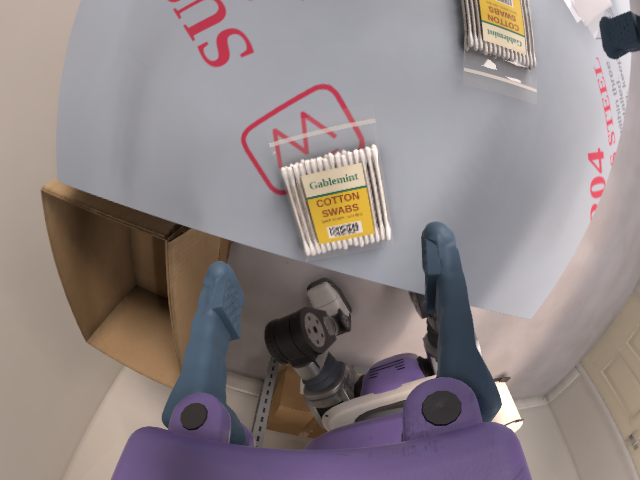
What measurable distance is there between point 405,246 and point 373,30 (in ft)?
0.57

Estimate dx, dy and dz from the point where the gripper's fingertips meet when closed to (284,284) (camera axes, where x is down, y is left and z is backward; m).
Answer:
(0.148, 0.132, -0.778)

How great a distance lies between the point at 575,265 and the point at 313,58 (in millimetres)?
1470

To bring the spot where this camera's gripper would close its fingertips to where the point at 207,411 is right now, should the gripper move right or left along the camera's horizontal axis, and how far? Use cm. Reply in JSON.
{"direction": "left", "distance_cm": 3.4}

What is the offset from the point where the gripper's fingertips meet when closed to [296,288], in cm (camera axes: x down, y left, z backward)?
(16.3, 8.9, -78.3)

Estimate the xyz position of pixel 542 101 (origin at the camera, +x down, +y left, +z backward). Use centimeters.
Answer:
(-12.2, -19.6, -14.0)

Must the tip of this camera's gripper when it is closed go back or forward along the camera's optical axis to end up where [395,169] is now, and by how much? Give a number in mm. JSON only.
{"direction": "forward", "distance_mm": 47}

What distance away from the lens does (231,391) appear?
112.0cm

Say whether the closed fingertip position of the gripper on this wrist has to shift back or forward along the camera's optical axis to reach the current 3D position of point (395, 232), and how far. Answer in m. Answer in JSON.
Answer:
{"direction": "forward", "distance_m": 0.070}

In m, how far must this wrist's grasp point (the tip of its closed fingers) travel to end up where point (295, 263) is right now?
0.74

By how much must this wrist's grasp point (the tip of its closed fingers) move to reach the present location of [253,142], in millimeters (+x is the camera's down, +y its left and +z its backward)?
(-86, 53, -43)

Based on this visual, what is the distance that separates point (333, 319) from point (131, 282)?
0.61 meters

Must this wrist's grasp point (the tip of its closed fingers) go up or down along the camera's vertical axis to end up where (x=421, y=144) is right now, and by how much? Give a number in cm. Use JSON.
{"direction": "up", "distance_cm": 8.5}

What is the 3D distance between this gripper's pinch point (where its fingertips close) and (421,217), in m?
0.11

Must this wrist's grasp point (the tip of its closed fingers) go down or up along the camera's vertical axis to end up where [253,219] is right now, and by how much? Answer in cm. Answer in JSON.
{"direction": "up", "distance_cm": 3.0}

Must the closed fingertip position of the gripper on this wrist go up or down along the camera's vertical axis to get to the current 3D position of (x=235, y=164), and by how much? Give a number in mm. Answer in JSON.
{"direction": "up", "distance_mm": 72}

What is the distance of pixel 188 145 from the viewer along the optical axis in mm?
180

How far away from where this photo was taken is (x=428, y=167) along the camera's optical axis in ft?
0.59

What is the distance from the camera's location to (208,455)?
0.03m

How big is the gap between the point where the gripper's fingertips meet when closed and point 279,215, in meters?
0.08
